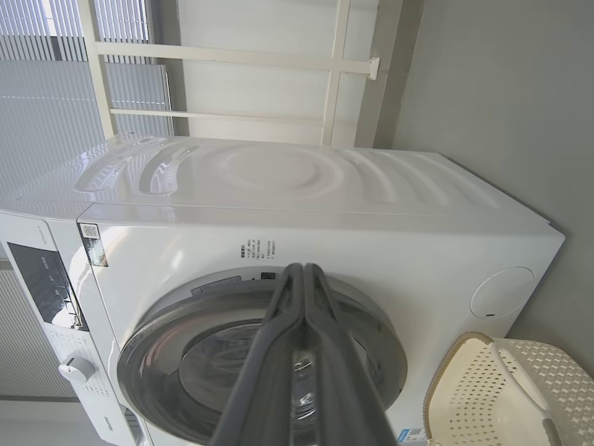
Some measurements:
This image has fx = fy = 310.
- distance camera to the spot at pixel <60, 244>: 0.363 m
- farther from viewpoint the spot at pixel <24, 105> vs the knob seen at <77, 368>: The spot at pixel <24, 105>
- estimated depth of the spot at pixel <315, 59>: 1.029 m
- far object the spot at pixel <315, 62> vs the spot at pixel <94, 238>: The spot at pixel <315, 62>
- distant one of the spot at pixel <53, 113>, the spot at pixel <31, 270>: The spot at pixel <53, 113>
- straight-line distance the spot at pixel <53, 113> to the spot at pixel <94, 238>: 1.034 m
